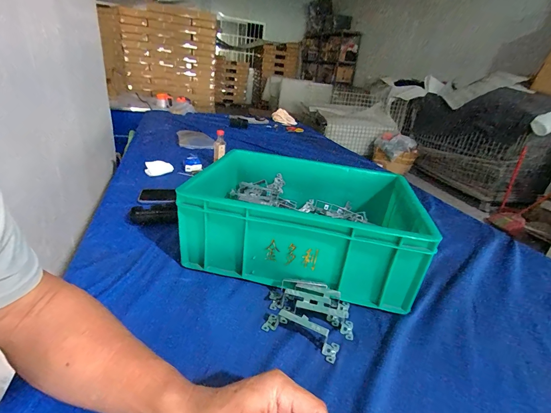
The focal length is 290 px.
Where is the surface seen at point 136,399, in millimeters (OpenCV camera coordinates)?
(-128, 178, 270)

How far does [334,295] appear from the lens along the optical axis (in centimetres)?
45.5

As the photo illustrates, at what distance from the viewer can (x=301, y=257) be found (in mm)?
468

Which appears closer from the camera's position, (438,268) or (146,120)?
(438,268)

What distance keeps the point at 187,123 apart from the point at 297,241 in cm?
137.4

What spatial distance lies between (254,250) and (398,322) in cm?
25.1

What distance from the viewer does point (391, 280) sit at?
45.9cm

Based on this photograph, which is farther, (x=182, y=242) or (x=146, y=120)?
(x=146, y=120)

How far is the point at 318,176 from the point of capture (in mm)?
681

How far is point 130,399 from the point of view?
0.27 metres

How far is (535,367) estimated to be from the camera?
405 millimetres

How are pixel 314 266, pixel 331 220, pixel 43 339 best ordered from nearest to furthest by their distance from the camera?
pixel 43 339, pixel 331 220, pixel 314 266

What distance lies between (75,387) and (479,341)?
52.1 centimetres

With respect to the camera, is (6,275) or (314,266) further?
(314,266)

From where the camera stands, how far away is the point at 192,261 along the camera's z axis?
20.05 inches

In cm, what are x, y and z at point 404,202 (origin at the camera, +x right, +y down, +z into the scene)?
(26.2, -0.8, 59.3)

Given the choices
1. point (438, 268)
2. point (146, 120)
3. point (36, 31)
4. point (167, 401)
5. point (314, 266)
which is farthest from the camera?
point (146, 120)

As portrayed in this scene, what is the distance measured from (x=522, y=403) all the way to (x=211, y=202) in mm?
478

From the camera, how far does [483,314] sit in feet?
1.60

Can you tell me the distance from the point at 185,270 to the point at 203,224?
0.335 ft

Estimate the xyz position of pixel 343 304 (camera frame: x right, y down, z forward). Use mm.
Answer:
(110, 158, 472)

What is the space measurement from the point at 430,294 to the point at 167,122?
4.737 ft

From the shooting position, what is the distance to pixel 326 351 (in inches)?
15.45
